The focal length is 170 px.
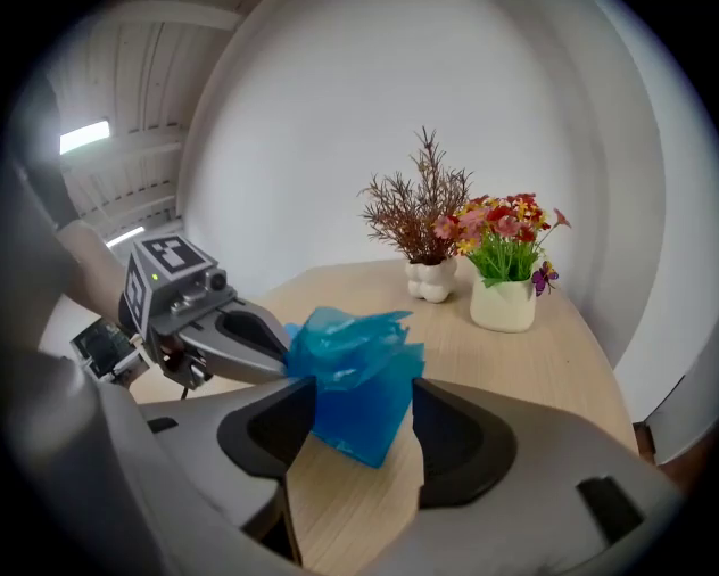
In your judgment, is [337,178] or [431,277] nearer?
[431,277]

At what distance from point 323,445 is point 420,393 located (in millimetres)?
140

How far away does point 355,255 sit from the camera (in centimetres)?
82.7

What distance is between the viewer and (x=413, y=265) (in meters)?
0.336

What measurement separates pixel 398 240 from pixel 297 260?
2.872ft

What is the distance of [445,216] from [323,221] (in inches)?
28.91

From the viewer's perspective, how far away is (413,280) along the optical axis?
35.4 cm

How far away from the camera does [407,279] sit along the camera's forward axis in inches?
19.15

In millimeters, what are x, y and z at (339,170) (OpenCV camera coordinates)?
(-89, -518, 666)

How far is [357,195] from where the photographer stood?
0.682 m

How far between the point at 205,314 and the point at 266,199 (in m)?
1.139

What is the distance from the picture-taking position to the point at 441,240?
0.909 feet

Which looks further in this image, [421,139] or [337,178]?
[337,178]

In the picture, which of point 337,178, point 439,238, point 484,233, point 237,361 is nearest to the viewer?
point 237,361

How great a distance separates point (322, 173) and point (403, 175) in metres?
0.388

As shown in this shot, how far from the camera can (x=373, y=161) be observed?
0.583 m

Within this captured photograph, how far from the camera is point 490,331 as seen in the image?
21.6 centimetres

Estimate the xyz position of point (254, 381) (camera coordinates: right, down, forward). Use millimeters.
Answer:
(-80, 71, 108)

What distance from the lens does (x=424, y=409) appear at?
73mm

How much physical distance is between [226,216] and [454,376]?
2010mm

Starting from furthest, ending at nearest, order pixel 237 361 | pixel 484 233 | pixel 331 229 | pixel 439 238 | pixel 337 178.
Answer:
pixel 331 229 → pixel 337 178 → pixel 439 238 → pixel 484 233 → pixel 237 361

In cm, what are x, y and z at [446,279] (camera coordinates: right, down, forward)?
(16.8, -1.7, 30.9)

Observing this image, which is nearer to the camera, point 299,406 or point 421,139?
point 299,406
